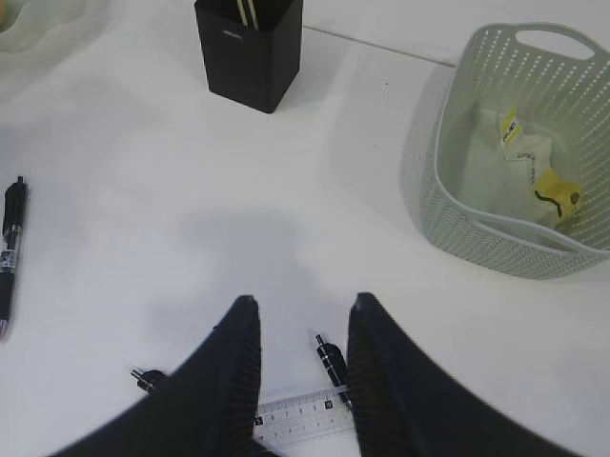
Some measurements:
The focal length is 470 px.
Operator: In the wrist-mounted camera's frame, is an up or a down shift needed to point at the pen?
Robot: down
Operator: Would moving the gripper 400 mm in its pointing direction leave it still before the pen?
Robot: no
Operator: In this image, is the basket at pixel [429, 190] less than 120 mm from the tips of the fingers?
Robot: no
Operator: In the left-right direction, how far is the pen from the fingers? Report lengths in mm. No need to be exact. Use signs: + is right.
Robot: +26
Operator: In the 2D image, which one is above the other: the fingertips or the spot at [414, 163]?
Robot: the spot at [414, 163]
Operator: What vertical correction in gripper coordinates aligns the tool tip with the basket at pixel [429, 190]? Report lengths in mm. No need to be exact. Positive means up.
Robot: -63
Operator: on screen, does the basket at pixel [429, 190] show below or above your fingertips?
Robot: above
